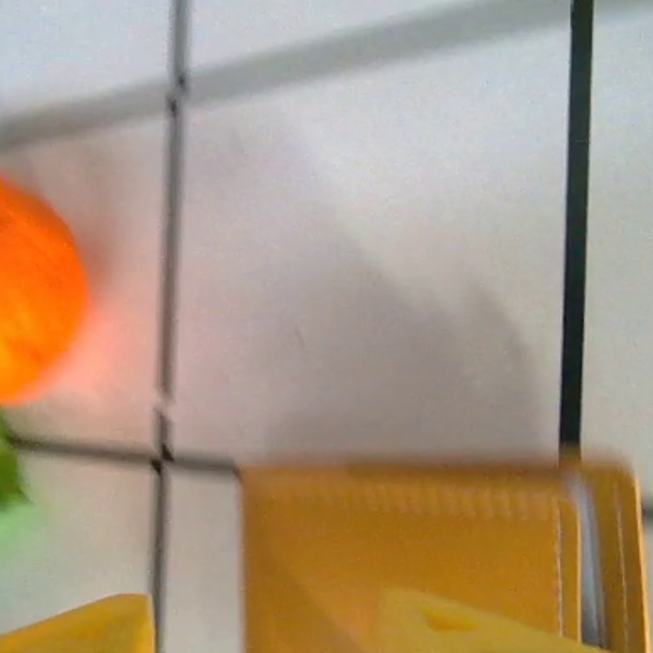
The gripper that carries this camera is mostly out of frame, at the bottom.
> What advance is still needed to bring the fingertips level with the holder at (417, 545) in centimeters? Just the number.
3.3
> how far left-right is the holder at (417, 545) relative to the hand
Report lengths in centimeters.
right: 3.1
